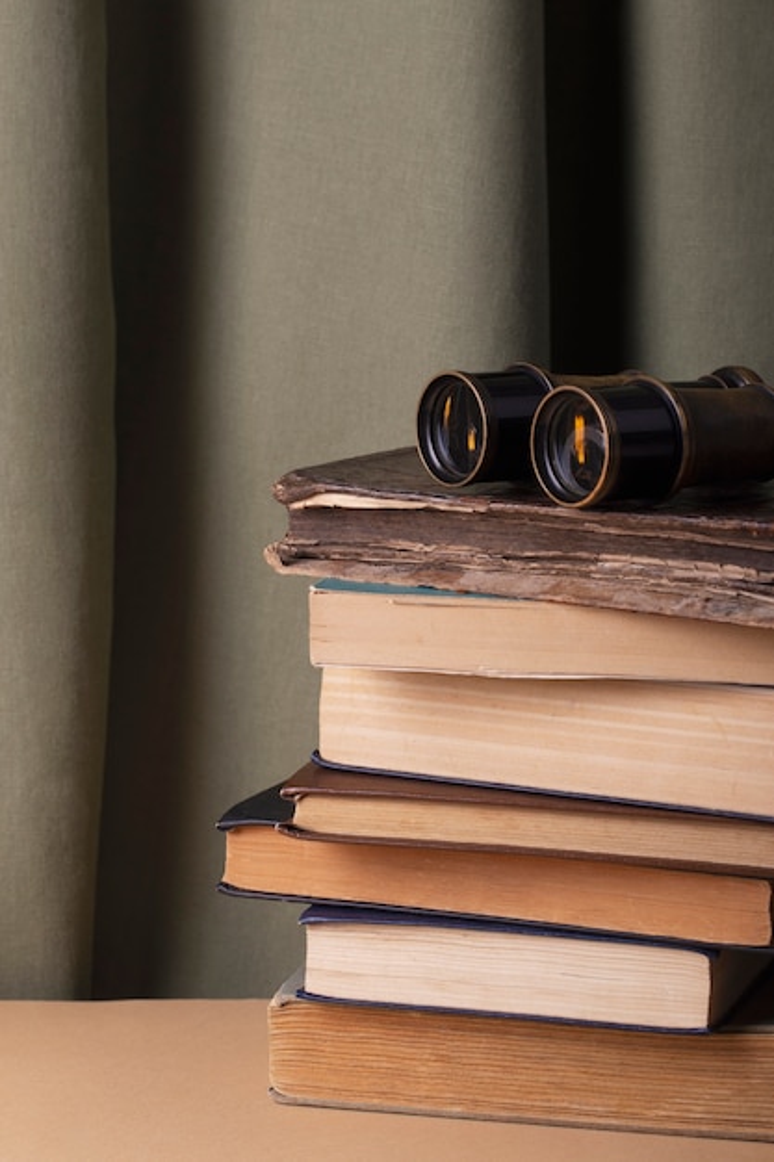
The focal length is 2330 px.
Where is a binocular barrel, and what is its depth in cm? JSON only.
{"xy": [487, 420], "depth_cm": 82.0}
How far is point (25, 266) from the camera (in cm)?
98.9
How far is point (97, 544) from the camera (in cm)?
101.9
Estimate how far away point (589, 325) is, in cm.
109.9
